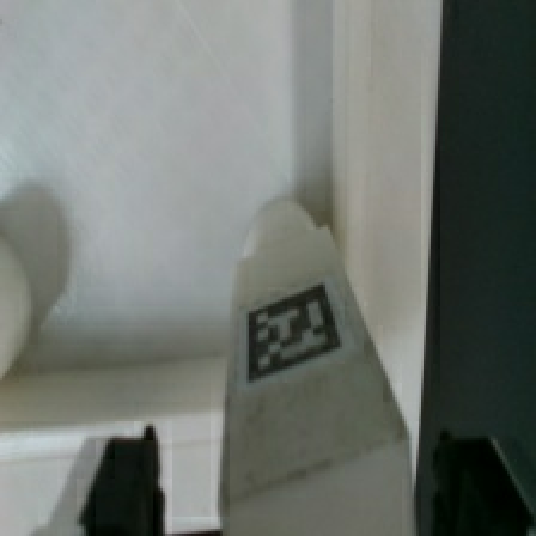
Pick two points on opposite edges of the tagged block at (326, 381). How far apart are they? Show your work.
Actual span ≈ 3.2 cm
Edges: (228, 381), (386, 381)
Span in the image = 386 − 228 = 158 px
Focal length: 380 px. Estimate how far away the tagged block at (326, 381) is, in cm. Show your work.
Depth = focal length × actual span ÷ span in the image = 380 × 3.2 ÷ 158 = 7.7 cm
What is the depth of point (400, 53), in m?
0.11
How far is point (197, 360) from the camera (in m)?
0.15
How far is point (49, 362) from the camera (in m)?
0.15
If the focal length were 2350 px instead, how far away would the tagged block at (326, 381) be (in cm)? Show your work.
Depth = focal length × actual span ÷ span in the image = 2350 × 3.2 ÷ 158 = 47.6 cm
